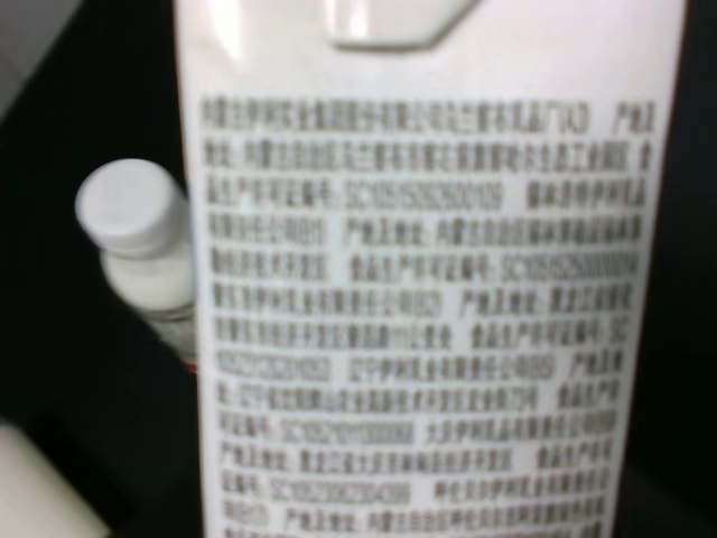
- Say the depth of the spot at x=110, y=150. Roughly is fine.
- 19 in
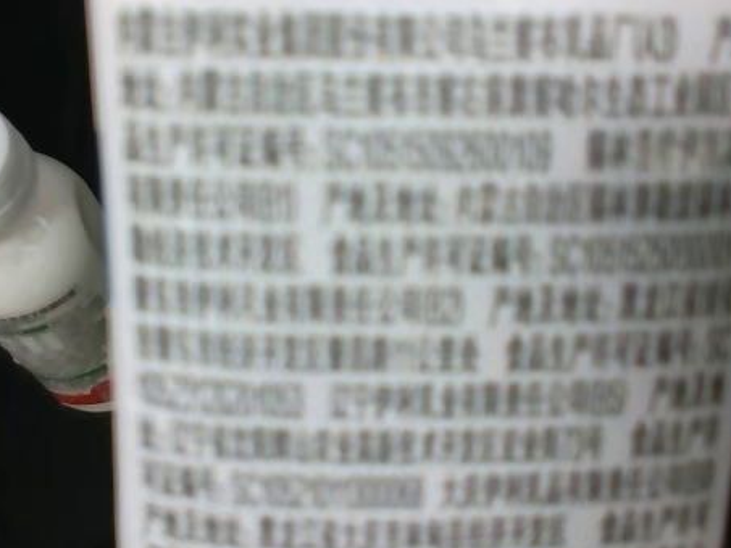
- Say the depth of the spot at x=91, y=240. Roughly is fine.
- 13 in
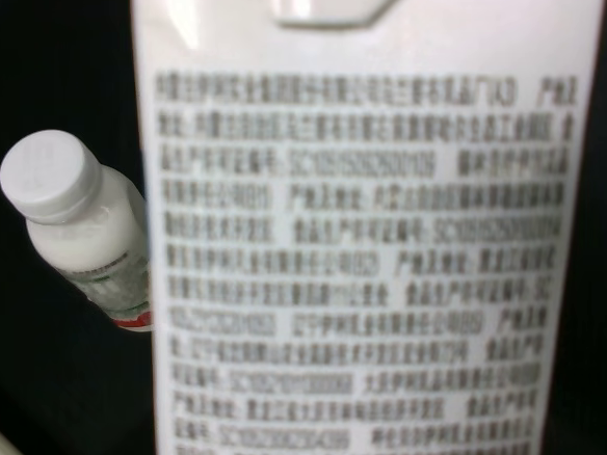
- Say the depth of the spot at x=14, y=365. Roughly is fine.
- 15 in
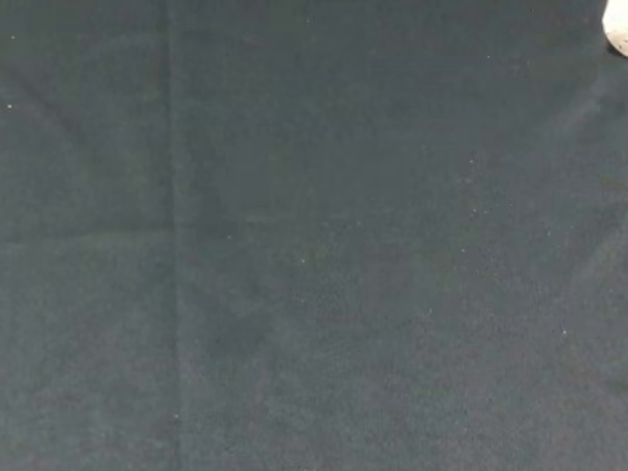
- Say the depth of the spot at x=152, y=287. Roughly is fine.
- 15 in
